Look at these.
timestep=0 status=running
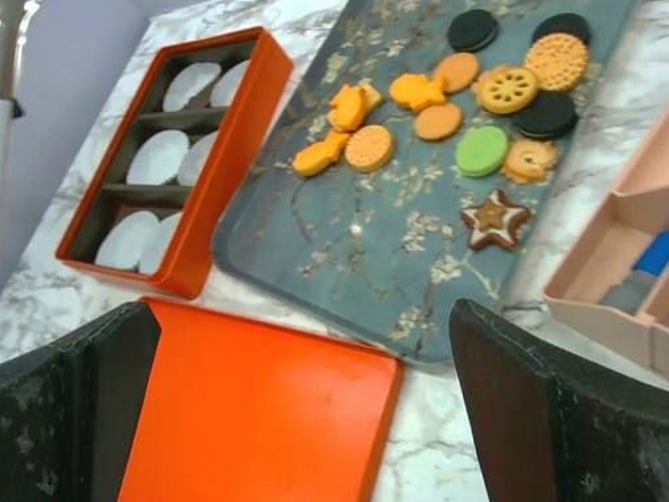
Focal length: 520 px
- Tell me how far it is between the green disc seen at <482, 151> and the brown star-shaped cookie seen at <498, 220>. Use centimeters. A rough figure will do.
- About 7 centimetres.
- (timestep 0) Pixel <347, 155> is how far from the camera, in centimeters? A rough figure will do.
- About 50 centimetres.
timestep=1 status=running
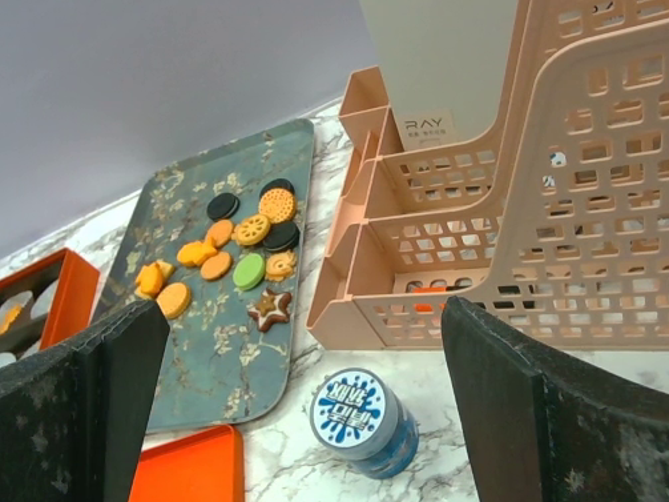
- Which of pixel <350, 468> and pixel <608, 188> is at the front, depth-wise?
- Pixel <608, 188>.
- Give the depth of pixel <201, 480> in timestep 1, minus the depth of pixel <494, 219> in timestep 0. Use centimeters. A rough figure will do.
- 9 centimetres.
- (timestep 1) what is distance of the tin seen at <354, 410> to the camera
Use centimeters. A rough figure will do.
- About 38 centimetres.
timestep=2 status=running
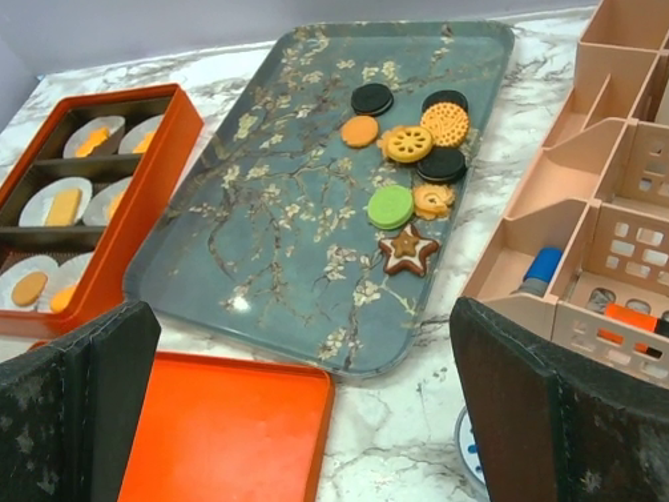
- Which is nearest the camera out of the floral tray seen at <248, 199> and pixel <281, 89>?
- The floral tray seen at <248, 199>.
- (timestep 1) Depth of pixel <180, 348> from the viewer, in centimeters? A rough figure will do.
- About 59 centimetres.
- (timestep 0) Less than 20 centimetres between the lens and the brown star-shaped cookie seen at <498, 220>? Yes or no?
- No.
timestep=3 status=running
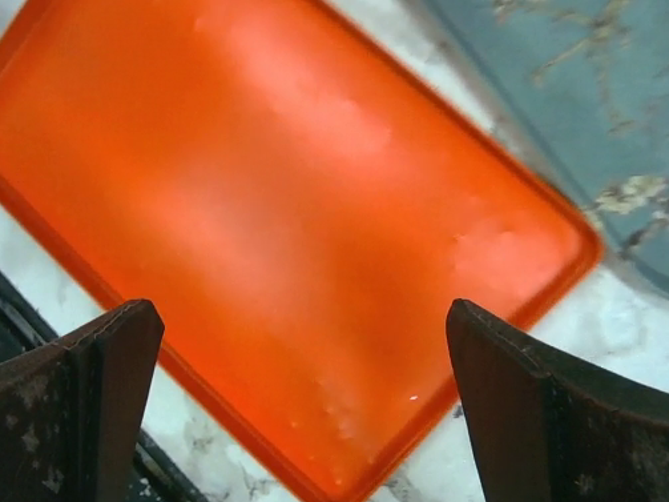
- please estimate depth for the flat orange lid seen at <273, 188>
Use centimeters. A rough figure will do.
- About 28 centimetres.
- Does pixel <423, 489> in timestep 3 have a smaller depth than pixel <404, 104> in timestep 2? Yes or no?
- Yes.
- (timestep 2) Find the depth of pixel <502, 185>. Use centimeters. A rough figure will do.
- About 49 centimetres.
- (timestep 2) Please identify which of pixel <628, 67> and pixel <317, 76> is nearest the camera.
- Pixel <628, 67>.
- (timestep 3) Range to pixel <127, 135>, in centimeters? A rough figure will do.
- About 29 centimetres.
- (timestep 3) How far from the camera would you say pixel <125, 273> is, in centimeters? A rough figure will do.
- About 30 centimetres.
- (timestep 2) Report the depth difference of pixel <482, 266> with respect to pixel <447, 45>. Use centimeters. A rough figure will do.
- About -20 centimetres.
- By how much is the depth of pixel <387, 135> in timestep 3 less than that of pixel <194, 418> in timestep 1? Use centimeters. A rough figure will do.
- 25 centimetres.
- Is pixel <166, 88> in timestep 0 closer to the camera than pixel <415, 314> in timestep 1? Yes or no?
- No.
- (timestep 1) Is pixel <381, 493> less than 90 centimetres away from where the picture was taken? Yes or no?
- Yes.
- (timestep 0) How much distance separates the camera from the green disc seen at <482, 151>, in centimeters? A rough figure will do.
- About 43 centimetres.
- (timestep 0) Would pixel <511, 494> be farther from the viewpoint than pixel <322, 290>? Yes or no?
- No.
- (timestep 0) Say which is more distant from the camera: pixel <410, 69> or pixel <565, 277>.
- Pixel <410, 69>.
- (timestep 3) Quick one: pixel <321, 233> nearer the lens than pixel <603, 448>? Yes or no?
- No.
